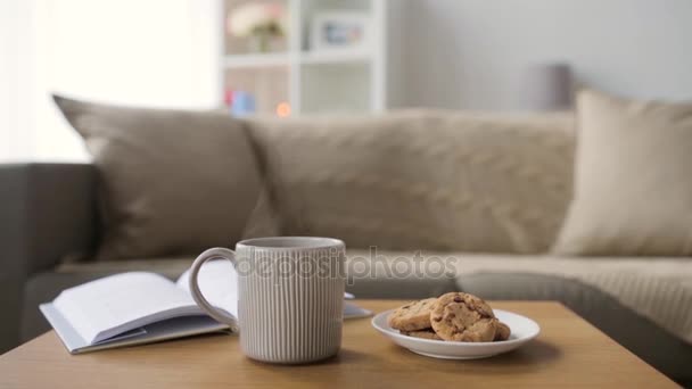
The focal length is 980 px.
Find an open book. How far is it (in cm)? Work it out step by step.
Location: (146, 308)
Edges: (46, 317), (351, 297)
Size in pixels = sqrt((351 - 46)^2 + (317 - 297)^2) = 306 px
True size: about 31.8 cm
Distance = focal length * true size / size in pixels = 980 * 31.8 / 306 = 101.8 cm
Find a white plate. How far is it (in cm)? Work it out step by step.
Location: (461, 347)
Edges: (372, 325), (537, 334)
Size in pixels = sqrt((537 - 372)^2 + (334 - 325)^2) = 165 px
True size: about 15.2 cm
Distance = focal length * true size / size in pixels = 980 * 15.2 / 165 = 90.3 cm
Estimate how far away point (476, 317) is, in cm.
91.0
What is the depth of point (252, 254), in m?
0.89
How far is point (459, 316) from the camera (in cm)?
90.6
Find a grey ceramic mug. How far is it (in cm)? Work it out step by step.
Location: (283, 297)
Edges: (203, 253), (340, 328)
Size in pixels = sqrt((340 - 203)^2 + (328 - 253)^2) = 156 px
True size: about 14.2 cm
Distance = focal length * true size / size in pixels = 980 * 14.2 / 156 = 89.2 cm
